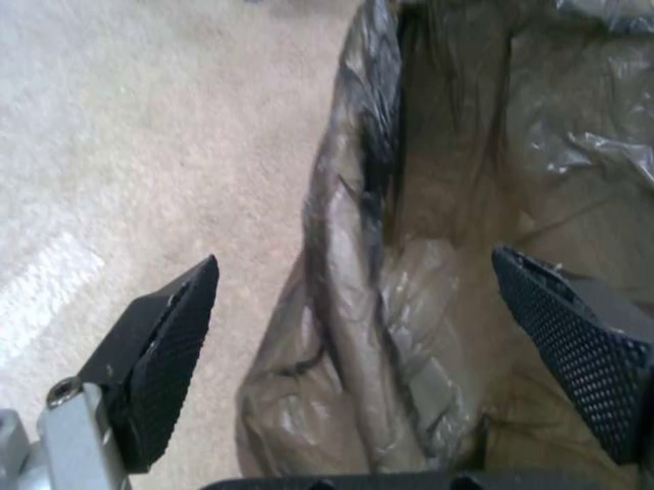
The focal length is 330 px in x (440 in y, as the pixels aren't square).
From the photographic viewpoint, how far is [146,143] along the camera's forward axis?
0.37 m

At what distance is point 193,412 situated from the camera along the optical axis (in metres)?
0.30

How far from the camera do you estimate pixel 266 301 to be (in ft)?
1.13

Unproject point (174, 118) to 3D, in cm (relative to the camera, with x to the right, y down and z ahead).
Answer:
(-17.4, -11.5, 38.5)

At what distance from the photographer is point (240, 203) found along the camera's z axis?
0.37m

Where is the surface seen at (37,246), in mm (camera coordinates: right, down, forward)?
(-268, -3, 310)

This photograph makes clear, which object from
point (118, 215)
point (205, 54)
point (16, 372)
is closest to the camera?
point (16, 372)

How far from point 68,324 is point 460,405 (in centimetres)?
36.1

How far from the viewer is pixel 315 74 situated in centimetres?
46.3

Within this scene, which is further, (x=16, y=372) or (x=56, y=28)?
(x=56, y=28)

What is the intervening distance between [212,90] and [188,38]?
2.73 inches

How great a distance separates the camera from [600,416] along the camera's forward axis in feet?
0.26

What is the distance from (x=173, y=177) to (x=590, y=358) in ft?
1.22

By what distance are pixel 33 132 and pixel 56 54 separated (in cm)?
8.2

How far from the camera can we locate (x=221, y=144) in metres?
0.39

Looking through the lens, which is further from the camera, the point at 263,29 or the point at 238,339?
the point at 263,29

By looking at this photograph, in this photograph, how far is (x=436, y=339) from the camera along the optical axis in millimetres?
305
